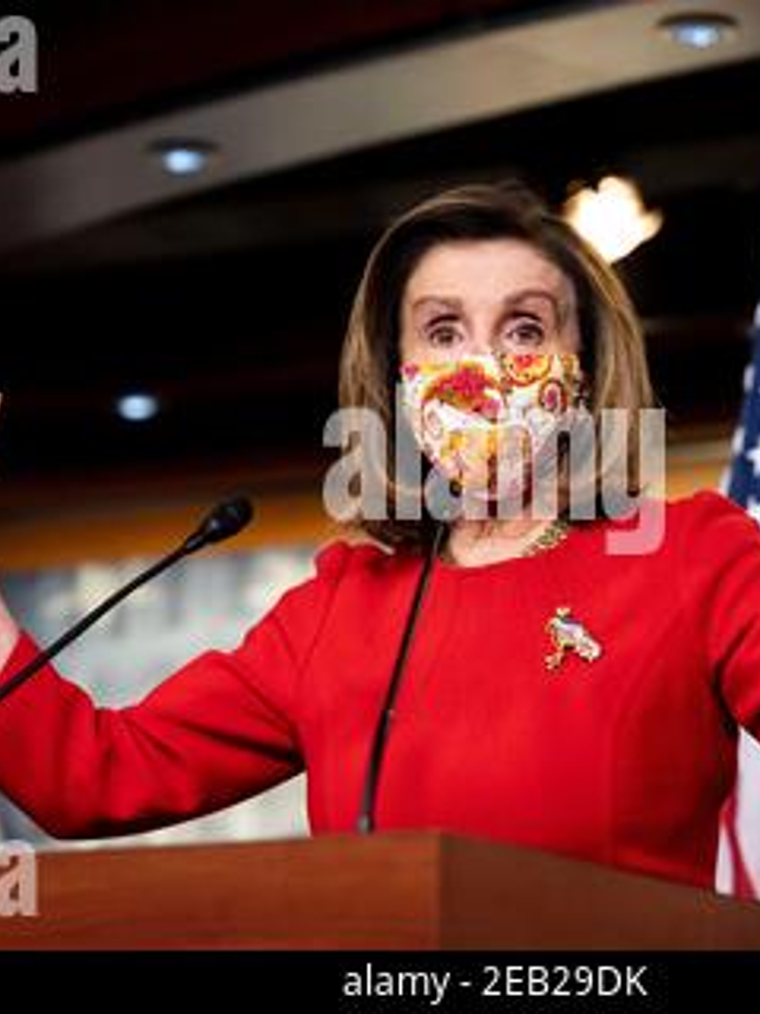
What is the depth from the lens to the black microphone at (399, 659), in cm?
193.6
